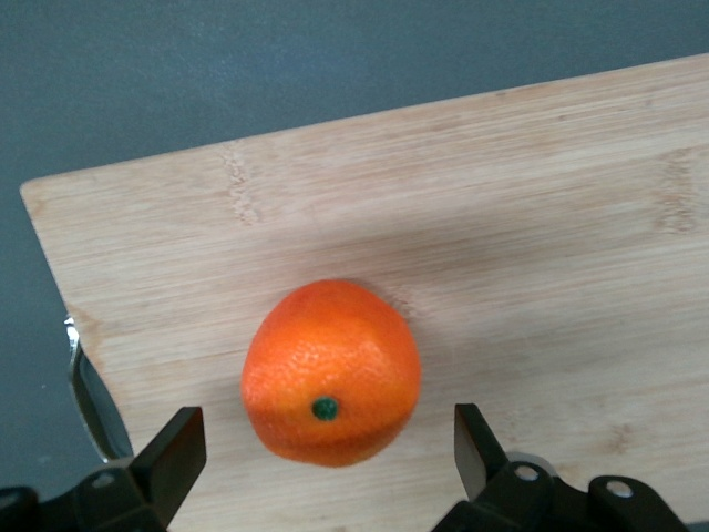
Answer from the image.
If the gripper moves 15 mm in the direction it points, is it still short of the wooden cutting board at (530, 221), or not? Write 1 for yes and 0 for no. 1
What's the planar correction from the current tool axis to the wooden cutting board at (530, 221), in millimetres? Move 85 mm right and 81 mm up.
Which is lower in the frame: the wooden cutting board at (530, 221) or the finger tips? In the frame, the finger tips appear lower than the wooden cutting board at (530, 221).
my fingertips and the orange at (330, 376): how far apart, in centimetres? 3.0 cm, roughly.
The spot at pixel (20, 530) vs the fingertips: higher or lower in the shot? In the shot, the spot at pixel (20, 530) appears lower than the fingertips.
